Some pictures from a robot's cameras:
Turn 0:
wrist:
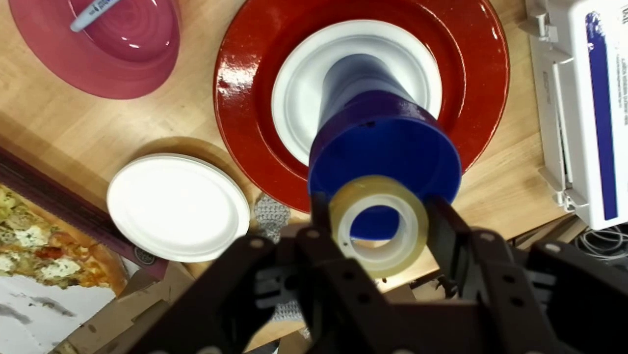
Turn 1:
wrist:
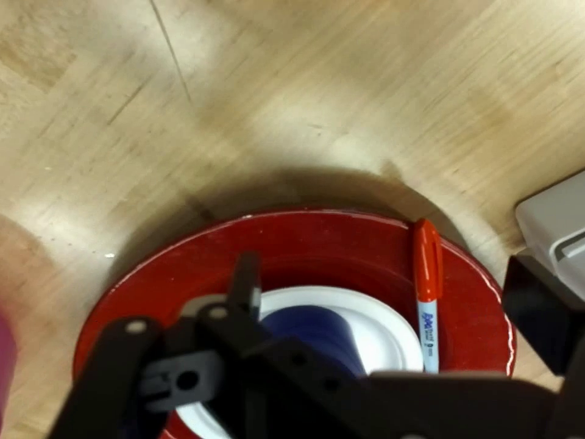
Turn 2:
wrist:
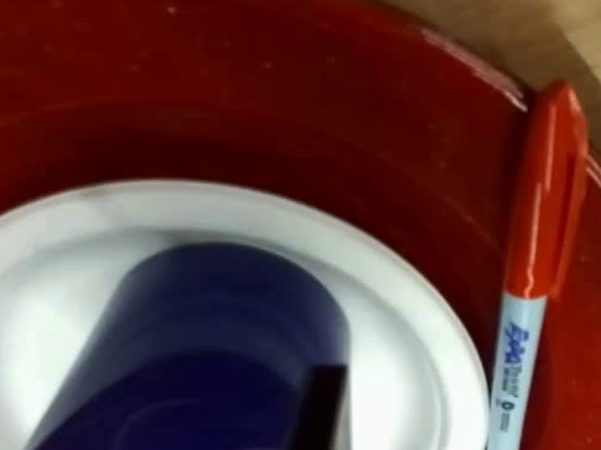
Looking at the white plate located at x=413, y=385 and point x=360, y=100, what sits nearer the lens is point x=360, y=100.
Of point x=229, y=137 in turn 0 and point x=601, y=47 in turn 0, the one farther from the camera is point x=229, y=137 in turn 0.
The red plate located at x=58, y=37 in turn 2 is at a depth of 18 cm.
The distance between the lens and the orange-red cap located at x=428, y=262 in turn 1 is 22 cm.
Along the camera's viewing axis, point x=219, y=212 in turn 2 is 20 cm out.
